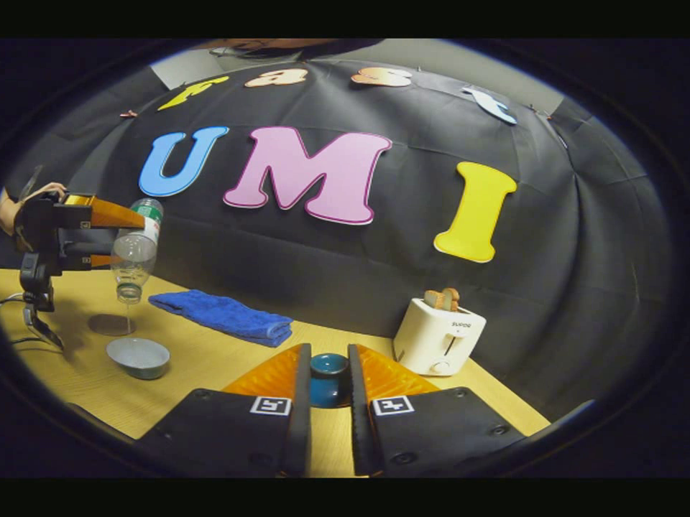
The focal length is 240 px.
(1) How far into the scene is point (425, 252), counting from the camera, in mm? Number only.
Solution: 548
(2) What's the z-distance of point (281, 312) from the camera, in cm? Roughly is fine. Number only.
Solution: 60
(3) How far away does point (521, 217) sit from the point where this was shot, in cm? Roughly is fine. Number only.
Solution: 52
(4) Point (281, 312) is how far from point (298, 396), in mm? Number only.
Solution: 557
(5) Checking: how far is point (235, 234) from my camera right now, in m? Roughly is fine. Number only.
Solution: 0.57
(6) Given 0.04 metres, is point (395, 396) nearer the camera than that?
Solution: no
